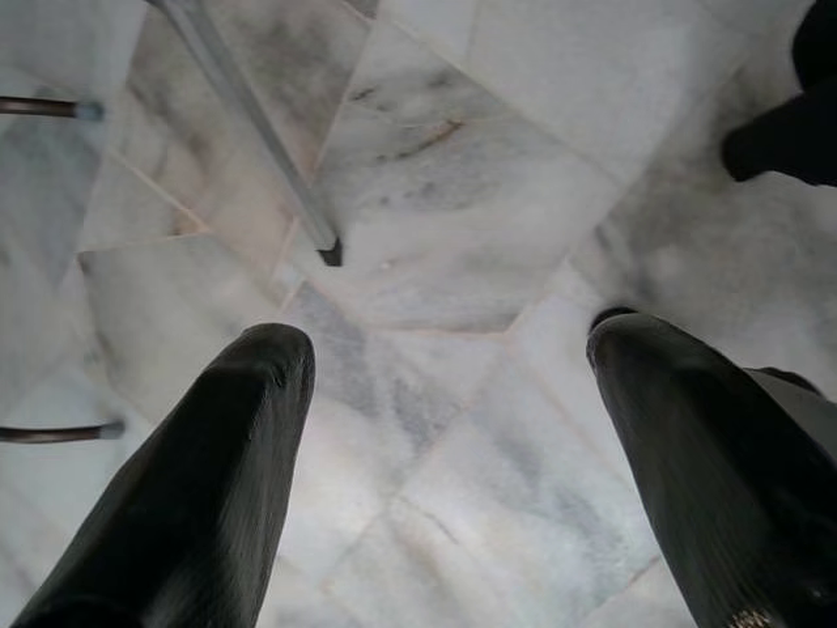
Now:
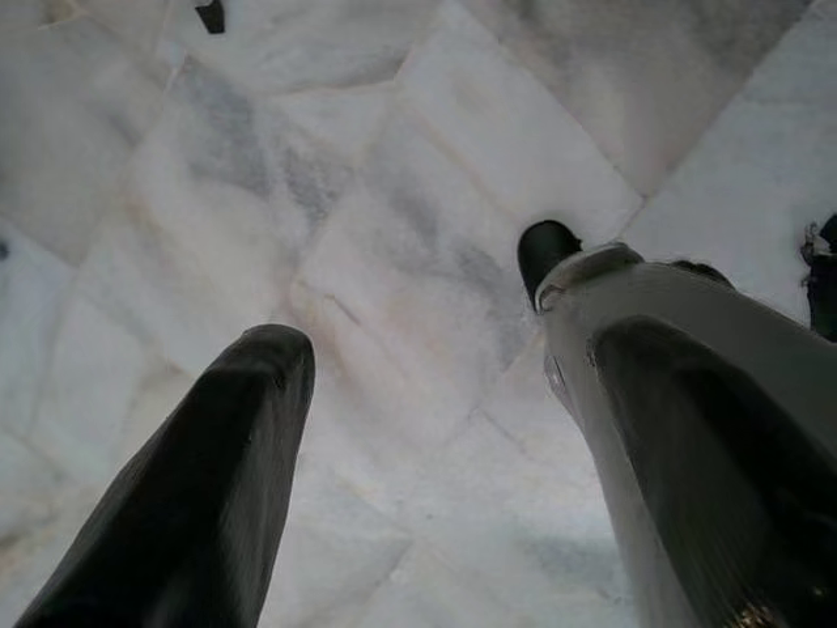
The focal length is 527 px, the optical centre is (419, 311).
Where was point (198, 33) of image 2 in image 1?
[315, 263]
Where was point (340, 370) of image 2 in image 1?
[434, 582]
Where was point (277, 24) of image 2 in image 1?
[395, 265]
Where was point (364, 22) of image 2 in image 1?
[481, 275]
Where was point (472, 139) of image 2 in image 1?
[582, 396]
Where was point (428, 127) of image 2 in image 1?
[538, 379]
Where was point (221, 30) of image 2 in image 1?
[339, 264]
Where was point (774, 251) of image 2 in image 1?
out of view
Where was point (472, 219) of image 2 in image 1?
[576, 468]
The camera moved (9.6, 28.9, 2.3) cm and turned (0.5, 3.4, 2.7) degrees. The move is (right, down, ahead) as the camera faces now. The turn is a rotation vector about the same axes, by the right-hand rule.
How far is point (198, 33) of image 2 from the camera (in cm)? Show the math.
Same point in image 1: (315, 263)
Lens distortion: small
With the camera's turn undone = (315, 263) rotated by (-0.5, -3.4, -2.7) degrees = (280, 273)
Parallax in y = 273 - 33 = 240 px
Pixels from centre = 273 - 311 = -38 px
Depth = (focal length * move down - pixels from centre * move ahead) / parallax = (527 * 28.9 - (-38) * 2.3) / 240 = (15230.3 - (-87.4)) / 240 = 15317.7 / 240 = 63.8 cm
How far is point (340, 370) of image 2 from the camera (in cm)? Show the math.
Same point in image 1: (434, 582)
Lens distortion: small
With the camera's turn undone = (434, 582) rotated by (-0.5, -3.4, -2.7) degrees = (416, 587)
Parallax in y = 587 - 370 = 217 px
Pixels from centre = 587 - 311 = 276 px
Depth = (focal length * move down - pixels from centre * move ahead) / parallax = (527 * 28.9 - 276 * 2.3) / 217 = (15230.3 - 634.8) / 217 = 14595.5 / 217 = 67.3 cm
